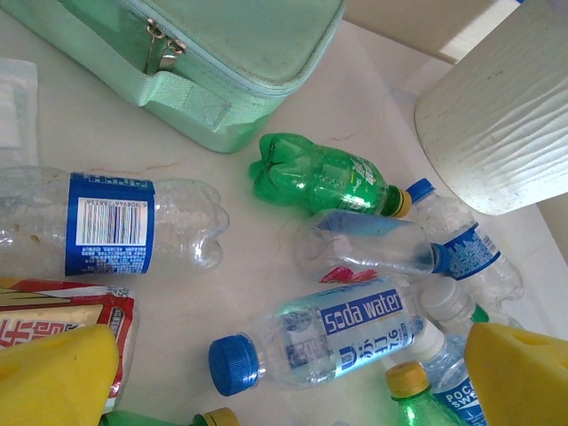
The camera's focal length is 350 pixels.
(1) Sweeping the green bottle at (324, 177) farther from the blue label at (106, 222): fingers go on which side of the green bottle at (324, 177), left or right, in the camera view?
Solution: left
(2) Should a gripper that must stay clear of the green bottle at (324, 177) avoid moving left from the blue label at (106, 222), as seen by the camera?
Solution: no
